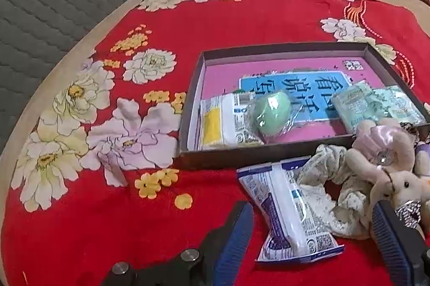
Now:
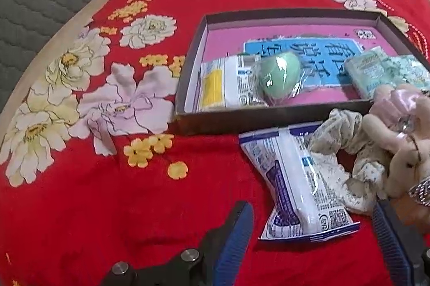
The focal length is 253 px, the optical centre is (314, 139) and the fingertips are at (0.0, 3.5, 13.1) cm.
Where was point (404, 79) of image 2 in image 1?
[386, 112]
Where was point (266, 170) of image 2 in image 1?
[261, 201]
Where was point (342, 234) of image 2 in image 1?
[328, 255]
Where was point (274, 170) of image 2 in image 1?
[268, 201]
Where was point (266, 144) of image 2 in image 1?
[260, 178]
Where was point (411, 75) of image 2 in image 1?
[394, 106]
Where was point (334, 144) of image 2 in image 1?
[321, 176]
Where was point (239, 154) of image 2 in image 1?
[237, 187]
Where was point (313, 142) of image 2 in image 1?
[301, 176]
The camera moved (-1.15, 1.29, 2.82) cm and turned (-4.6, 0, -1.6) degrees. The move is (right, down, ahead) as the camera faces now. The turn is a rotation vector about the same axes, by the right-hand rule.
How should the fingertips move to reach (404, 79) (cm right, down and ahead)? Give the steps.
Match in image 1: (386, 112)
Lens distortion: too large to triangulate
Depth by eye ≈ 25.6 cm
Right of the camera ≈ 9.7 cm
Down from the camera ≈ -6.6 cm
Offset = (right, down, depth) − fingertips = (9.7, -6.6, 25.6) − (0.0, 3.5, 13.1) = (9.7, -10.1, 12.5) cm
Would closing now pinch that exact spot? no
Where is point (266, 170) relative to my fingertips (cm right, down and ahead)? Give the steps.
Match in image 1: (261, 201)
Lens distortion: small
Corrected for the turn = (261, 201) rotated by (4.6, 0, 1.6) degrees = (260, 178)
Parallax in y = 178 − 170 = 8 px, too small to triangulate
Depth by eye ≈ 20.3 cm
Right of the camera = (x − centre x) × depth / focal length = (266 − 314) × 20.3 / 253 = -3.9 cm
Down from the camera = (y − centre y) × depth / focal length = (170 − 139) × 20.3 / 253 = 2.5 cm
Offset = (right, down, depth) − fingertips = (-3.9, 2.5, 20.3) − (0.0, 3.5, 13.1) = (-3.9, -1.0, 7.2) cm
Would closing now pinch that exact spot? no
